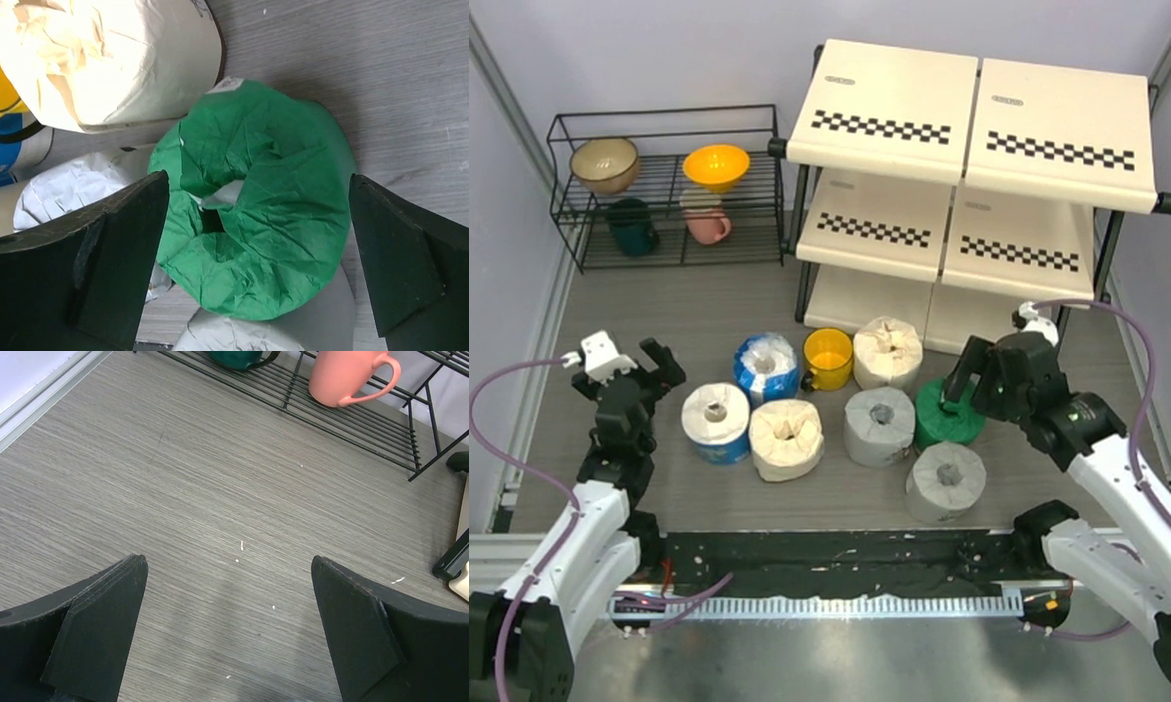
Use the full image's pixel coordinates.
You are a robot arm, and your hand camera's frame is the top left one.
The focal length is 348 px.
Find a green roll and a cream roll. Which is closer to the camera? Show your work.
Green roll: pixel (261, 192), depth ~ 15.3 cm
Cream roll: pixel (111, 41), depth ~ 18.6 cm
Depths: 15.3 < 18.6
Closer: green roll
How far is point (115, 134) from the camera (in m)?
0.332
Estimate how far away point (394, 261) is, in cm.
9.7
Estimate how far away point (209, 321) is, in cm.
18.9
